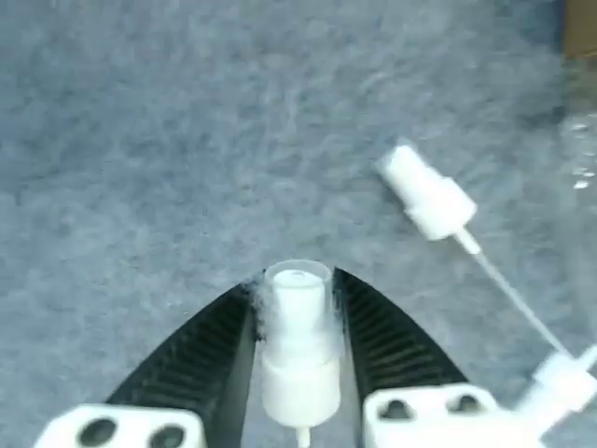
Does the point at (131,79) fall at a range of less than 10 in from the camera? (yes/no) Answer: yes
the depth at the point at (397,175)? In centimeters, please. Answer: 17.0 cm, roughly.
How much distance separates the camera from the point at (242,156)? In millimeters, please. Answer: 185 mm or so.
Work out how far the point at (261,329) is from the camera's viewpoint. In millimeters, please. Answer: The point at (261,329) sits about 123 mm away.
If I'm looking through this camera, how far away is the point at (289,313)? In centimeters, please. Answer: Close to 11.9 cm.
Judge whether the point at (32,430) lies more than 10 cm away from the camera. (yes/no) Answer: yes
